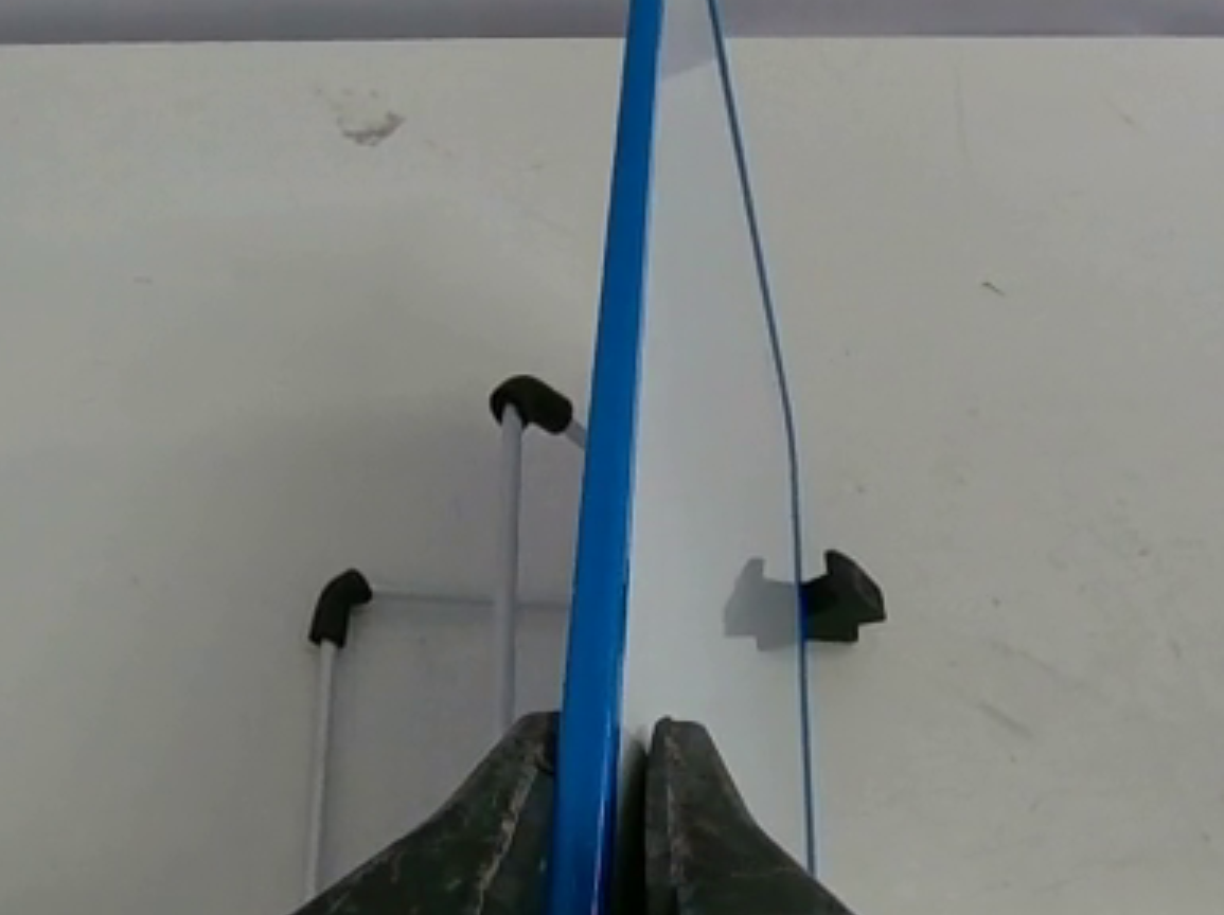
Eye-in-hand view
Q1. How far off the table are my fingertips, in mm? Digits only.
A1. 201

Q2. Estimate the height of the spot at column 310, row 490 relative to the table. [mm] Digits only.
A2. 0

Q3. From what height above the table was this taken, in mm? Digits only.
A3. 334

